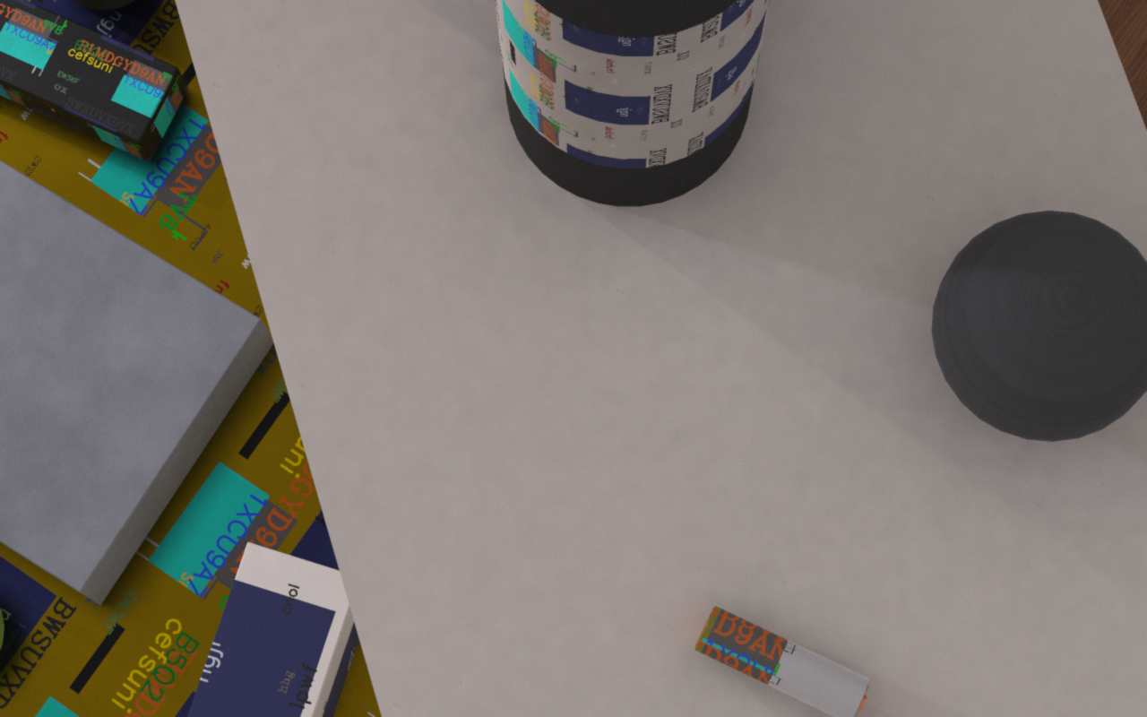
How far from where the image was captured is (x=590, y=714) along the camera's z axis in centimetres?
72.9

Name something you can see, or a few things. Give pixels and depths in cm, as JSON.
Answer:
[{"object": "ball", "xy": [1045, 325], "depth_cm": 68.6}]

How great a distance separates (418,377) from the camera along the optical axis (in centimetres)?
75.1

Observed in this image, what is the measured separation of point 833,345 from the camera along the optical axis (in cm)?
75.2

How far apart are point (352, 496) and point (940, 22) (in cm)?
23.4

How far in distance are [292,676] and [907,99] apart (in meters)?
0.613

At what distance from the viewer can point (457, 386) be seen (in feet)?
2.463

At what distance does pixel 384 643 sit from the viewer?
2.407 feet

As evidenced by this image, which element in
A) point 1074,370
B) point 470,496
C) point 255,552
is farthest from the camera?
point 255,552

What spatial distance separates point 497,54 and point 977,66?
0.489 feet

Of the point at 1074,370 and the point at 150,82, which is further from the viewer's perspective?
the point at 150,82

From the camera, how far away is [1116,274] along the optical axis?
0.692 metres

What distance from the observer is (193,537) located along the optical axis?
1.372 meters

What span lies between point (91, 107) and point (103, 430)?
0.621ft

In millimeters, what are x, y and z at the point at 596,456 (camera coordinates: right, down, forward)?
(7, 29, 746)

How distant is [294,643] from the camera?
1279mm

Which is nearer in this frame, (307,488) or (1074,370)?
(1074,370)

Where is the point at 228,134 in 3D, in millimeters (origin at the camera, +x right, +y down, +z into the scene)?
(-107, -69, 769)
